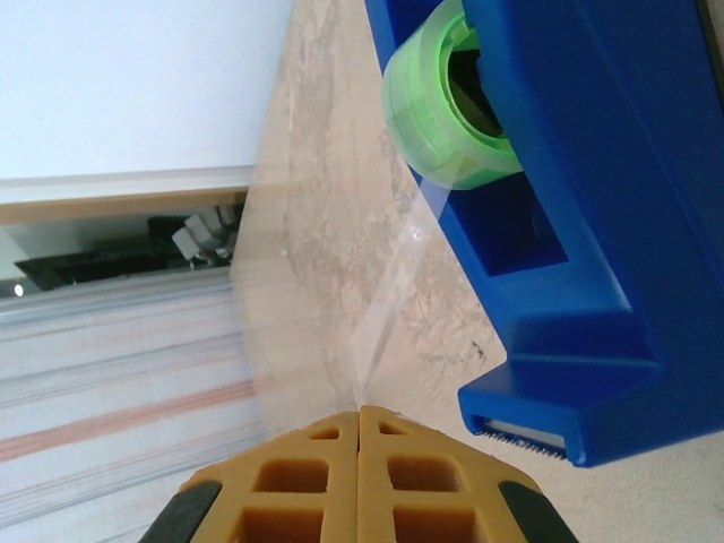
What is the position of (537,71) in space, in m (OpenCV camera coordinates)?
(0.037, -0.041, 0.093)

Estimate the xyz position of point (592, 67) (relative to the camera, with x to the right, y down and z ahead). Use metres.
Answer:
(0.051, -0.044, 0.097)

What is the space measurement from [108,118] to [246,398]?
59.8 cm

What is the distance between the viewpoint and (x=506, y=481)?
64 mm

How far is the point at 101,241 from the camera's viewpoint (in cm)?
363.7

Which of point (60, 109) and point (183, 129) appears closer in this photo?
point (60, 109)

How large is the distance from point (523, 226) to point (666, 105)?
4.3cm

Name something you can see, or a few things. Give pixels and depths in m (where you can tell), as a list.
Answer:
- green roll (447, 96): 0.100 m
- clear tape strip (390, 283)
- blue tape dispenser (611, 226): 0.095 m

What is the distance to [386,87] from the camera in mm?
111

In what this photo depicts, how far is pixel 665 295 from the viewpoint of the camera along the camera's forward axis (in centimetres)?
9.8

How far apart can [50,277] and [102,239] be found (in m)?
0.54

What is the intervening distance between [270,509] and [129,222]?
391.2 centimetres

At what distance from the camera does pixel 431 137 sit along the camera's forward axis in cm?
10.4

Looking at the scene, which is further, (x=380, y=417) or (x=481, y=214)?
(x=481, y=214)

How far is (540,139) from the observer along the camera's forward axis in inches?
3.73

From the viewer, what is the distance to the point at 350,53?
304 millimetres

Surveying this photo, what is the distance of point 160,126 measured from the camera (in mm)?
576
